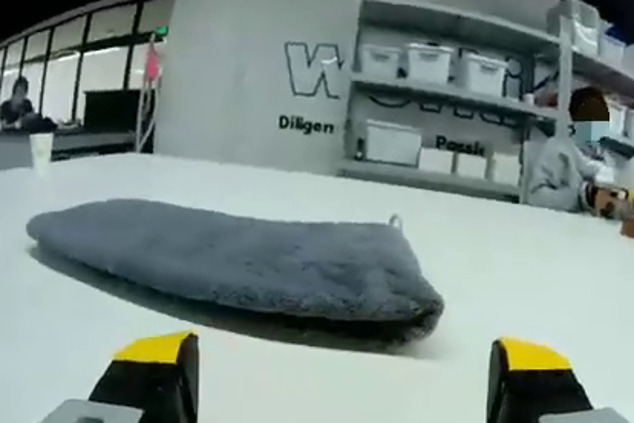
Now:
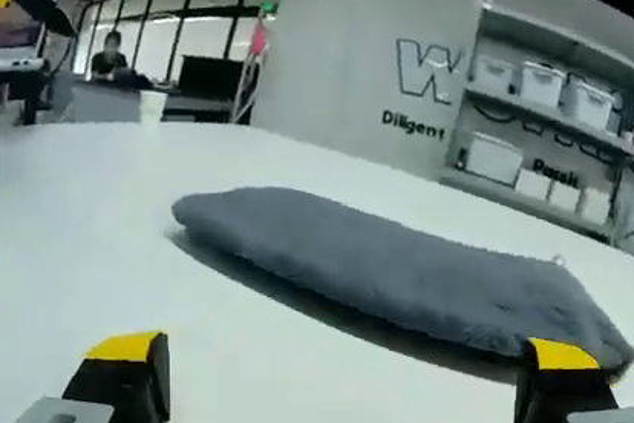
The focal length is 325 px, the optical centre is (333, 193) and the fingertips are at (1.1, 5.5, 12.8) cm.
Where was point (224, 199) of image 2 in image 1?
[68, 215]
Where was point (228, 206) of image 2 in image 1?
[70, 220]
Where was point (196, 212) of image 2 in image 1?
[45, 229]
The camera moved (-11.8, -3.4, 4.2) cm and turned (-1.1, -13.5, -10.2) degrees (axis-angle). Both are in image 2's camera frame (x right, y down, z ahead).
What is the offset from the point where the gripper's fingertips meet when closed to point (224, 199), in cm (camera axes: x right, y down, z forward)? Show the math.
Same point in image 1: (68, 215)
Lens distortion: too large to triangulate
Depth ≈ 27.2 cm
Right of the camera ≈ -9.5 cm
Down from the camera ≈ 0.5 cm
From the fingertips = (right, down, depth) - fingertips = (-9.5, 0.5, 27.2) - (1.1, 5.5, 12.8) = (-10.6, -5.0, 14.4) cm
Would closing now pinch that exact spot? no
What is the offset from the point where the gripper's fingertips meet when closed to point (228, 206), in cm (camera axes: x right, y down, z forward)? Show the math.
Same point in image 1: (70, 220)
Lens distortion: too large to triangulate
Depth ≈ 26.3 cm
Right of the camera ≈ -8.8 cm
Down from the camera ≈ 1.0 cm
From the fingertips = (right, down, depth) - fingertips = (-8.8, 1.0, 26.3) - (1.1, 5.5, 12.8) = (-9.9, -4.5, 13.5) cm
Would closing now pinch that exact spot? no
